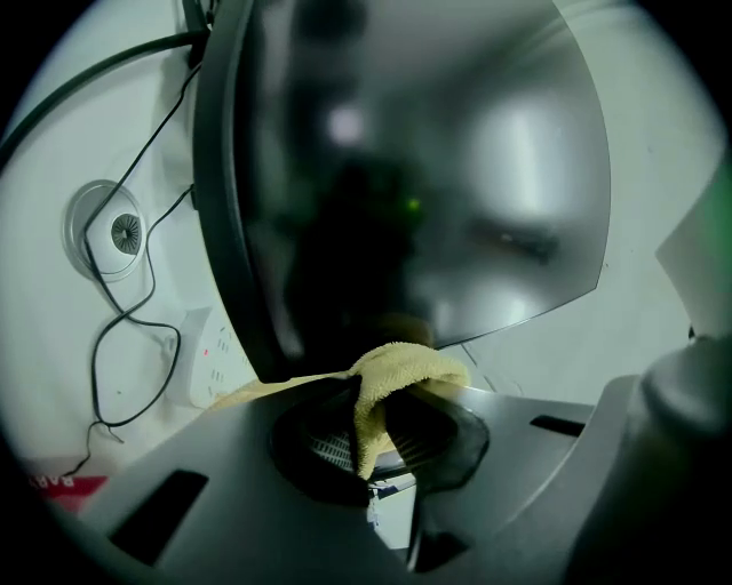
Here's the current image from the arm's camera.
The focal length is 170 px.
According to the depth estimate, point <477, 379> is 3.05 meters from the camera.
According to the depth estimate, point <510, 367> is 2.47 meters from the camera.
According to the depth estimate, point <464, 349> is 3.77 meters from the camera.
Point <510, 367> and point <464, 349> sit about 1.32 meters from each other.
